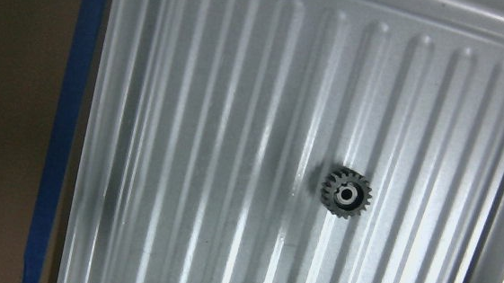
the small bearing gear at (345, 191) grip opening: 0.8 inches.
